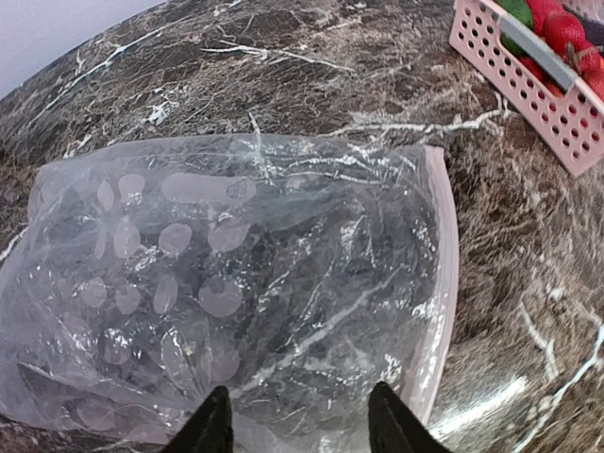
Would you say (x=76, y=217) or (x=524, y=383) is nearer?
(x=524, y=383)

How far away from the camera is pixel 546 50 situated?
0.170m

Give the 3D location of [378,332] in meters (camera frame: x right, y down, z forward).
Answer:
(0.055, 0.068, 0.199)

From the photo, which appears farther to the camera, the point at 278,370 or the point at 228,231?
the point at 228,231

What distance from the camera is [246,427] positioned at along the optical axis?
184 mm

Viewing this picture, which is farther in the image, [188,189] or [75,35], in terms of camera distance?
[75,35]

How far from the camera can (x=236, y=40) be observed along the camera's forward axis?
311 mm

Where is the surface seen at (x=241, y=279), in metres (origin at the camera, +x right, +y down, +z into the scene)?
(-0.037, 0.036, 0.220)

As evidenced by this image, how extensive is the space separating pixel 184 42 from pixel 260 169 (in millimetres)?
211

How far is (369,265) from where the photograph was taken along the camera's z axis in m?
0.215

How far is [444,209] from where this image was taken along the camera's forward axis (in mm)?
207

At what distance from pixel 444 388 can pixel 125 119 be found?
363mm

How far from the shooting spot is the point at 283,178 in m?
0.244

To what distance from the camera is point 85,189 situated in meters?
0.244

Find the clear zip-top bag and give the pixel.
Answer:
(236, 283)

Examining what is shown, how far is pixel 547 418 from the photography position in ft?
0.519

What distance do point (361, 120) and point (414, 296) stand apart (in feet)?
0.484

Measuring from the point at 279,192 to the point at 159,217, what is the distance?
93 millimetres

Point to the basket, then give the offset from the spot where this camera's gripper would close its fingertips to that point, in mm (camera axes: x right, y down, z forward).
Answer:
(528, 85), offset (211, -183, 129)
